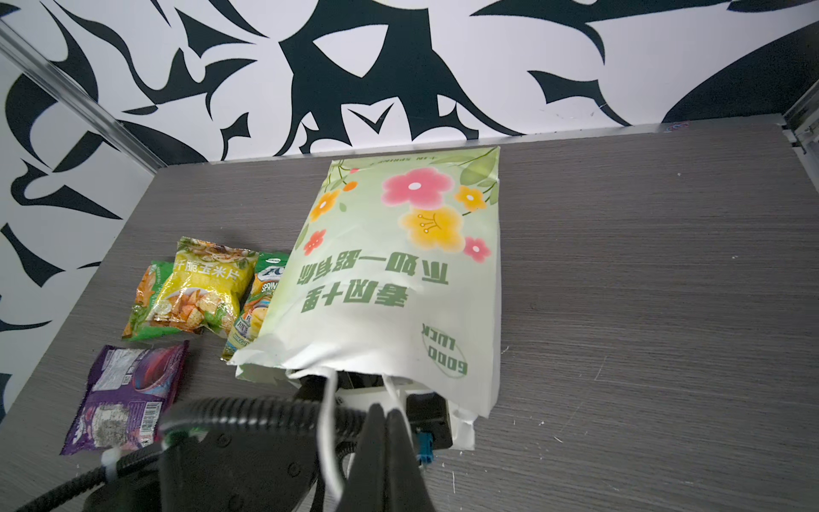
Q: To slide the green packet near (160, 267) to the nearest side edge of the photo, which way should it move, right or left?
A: Left
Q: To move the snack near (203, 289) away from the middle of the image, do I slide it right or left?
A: Left
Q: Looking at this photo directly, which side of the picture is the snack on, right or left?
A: Left
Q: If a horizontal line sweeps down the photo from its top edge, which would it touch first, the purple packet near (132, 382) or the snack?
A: The snack
